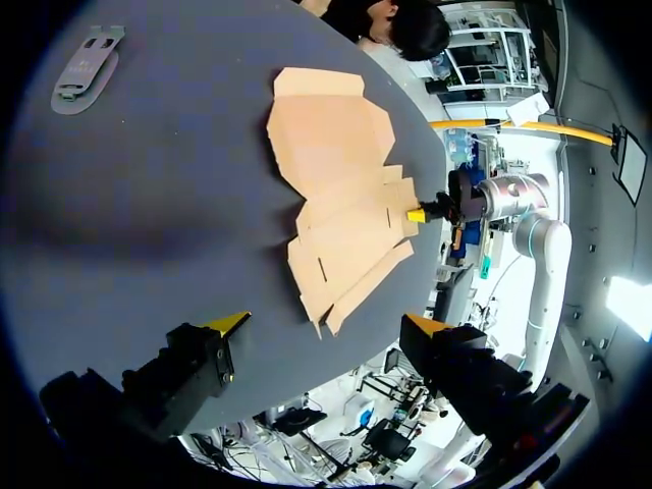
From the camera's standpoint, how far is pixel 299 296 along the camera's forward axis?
290 millimetres

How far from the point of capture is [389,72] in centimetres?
167.7

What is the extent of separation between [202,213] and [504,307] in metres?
4.88

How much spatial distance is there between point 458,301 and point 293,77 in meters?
1.81

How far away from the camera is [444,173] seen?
0.69 m

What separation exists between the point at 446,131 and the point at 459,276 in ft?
9.43

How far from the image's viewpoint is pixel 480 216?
396mm

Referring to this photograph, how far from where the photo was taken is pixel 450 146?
117.70 inches

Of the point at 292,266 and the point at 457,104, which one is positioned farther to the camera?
the point at 457,104

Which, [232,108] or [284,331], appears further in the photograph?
[284,331]

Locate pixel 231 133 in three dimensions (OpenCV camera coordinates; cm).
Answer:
(-10.1, -11.1, 19.2)

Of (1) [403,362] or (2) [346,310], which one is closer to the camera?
(2) [346,310]

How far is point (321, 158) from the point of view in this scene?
0.910 ft

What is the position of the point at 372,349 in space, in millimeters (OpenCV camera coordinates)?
(112, 278, 479)

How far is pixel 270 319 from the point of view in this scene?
0.854 ft

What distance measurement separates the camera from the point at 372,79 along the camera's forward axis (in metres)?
0.34

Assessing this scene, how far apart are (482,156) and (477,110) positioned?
3.536 ft
